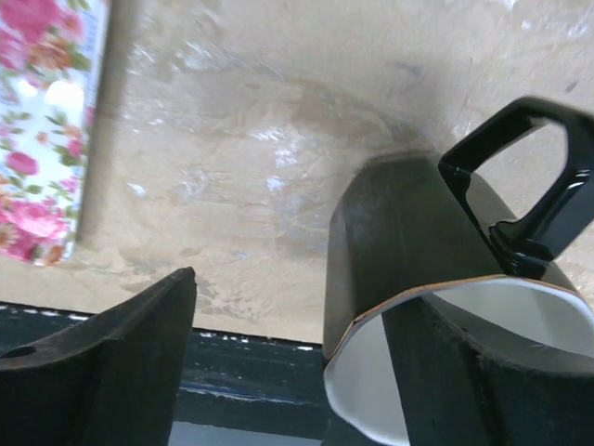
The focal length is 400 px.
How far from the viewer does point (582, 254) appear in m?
0.230

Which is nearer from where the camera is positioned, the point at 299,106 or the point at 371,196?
the point at 371,196

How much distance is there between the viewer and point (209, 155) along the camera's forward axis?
0.678ft

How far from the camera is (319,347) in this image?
0.285m

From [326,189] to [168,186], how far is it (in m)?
0.085

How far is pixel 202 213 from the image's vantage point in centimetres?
22.7

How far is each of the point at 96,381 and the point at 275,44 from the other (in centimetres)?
15.1

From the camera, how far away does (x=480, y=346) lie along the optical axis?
0.079 m

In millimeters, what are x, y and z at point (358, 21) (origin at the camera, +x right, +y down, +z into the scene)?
(26, -84, 169)

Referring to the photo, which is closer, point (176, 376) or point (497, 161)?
point (176, 376)

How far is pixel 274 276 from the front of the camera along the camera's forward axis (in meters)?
0.251

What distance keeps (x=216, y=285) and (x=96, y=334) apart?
0.574ft

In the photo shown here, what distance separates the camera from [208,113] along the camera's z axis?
0.194m

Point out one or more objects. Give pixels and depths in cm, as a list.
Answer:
- dark mug (395, 224): 14.1 cm

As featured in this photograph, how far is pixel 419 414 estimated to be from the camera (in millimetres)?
107

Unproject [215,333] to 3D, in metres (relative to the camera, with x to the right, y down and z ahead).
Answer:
(-0.058, 0.078, 0.283)
